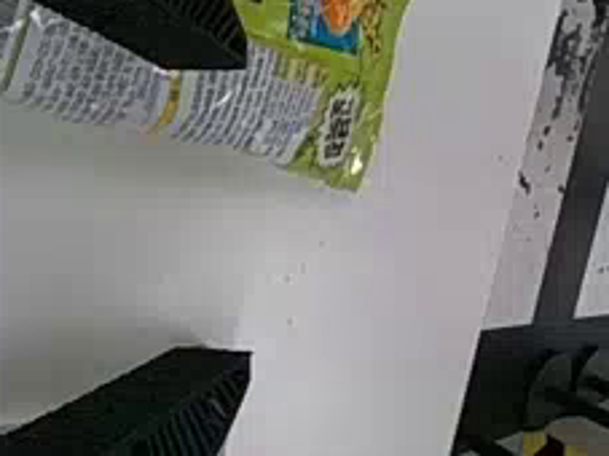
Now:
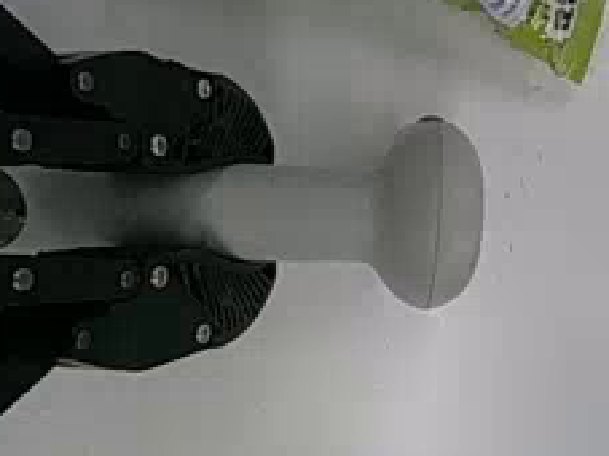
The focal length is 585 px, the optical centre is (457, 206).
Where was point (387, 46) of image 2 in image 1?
[171, 171]
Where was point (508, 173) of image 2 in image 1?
[289, 261]
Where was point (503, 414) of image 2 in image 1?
[277, 453]
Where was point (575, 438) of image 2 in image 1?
out of view
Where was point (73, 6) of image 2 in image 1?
out of view
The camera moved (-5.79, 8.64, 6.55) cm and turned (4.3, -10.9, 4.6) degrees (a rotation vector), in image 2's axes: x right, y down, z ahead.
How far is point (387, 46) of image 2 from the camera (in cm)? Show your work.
In image 1: (171, 171)
Lens distortion: small
Corrected for the turn = (171, 171) rotated by (-4.3, 10.9, -4.6) degrees = (299, 233)
Parallax in y = 233 - 46 = 187 px
Pixels from centre = 233 - 206 = 27 px
Depth = (focal length × move down - pixels from centre × move ahead) / parallax = (585 × 8.64 - 27 × 6.55) / 187 = (5054.4 - 176.85) / 187 = 4877.55 / 187 = 26.1 cm
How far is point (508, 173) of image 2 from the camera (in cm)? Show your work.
In image 1: (289, 261)
Lens distortion: small
Corrected for the turn = (289, 261) rotated by (-4.3, 10.9, -4.6) degrees = (410, 312)
Parallax in y = 312 - 173 = 139 px
Pixels from centre = 312 - 206 = 106 px
Depth = (focal length × move down - pixels from centre × move ahead) / parallax = (585 × 8.64 - 106 × 6.55) / 139 = (5054.4 - 694.3) / 139 = 4360.1 / 139 = 31.4 cm
